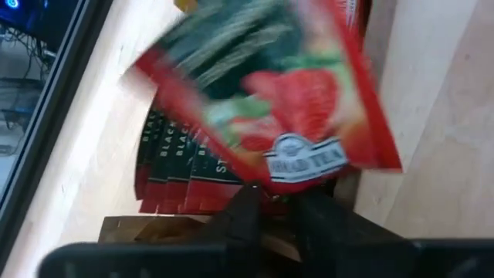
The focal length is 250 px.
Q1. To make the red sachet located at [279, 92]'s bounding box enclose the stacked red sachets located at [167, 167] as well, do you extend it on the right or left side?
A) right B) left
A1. B

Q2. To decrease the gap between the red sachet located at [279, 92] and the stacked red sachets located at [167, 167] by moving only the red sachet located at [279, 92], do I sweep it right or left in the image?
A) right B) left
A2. B

